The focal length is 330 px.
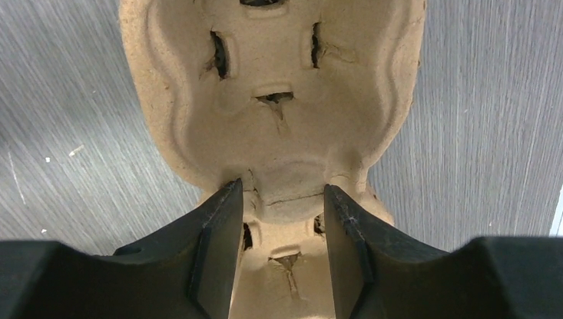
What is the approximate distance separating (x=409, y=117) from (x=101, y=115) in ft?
0.660

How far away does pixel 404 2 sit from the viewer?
0.351 ft

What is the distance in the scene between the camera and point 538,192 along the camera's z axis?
0.301 metres

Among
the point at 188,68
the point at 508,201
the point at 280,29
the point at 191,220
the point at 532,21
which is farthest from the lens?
the point at 508,201

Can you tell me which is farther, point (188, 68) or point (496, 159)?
point (496, 159)

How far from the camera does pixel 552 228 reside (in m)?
0.332

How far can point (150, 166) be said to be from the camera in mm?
216

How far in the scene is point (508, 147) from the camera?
0.267 meters

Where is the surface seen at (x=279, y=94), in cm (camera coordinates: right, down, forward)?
(-0.1, -3.4, 17.2)

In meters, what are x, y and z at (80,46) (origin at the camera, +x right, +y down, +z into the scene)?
(-0.107, -0.060, 0.175)

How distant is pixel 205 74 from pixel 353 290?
0.103m

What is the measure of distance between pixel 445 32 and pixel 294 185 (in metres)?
0.149

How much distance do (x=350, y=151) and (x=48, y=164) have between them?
0.182 meters

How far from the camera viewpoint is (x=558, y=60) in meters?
0.235

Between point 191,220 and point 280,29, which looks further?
point 280,29

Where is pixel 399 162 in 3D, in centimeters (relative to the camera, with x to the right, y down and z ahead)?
(9.1, 0.2, 25.3)

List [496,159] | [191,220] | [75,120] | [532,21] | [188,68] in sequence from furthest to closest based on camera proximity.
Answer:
[496,159], [532,21], [75,120], [188,68], [191,220]

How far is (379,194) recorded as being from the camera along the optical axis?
0.264 m

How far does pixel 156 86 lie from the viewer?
0.114 m

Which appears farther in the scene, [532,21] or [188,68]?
[532,21]

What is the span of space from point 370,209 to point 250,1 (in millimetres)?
113

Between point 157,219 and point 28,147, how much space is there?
8.9 centimetres

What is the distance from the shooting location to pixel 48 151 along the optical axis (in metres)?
0.199
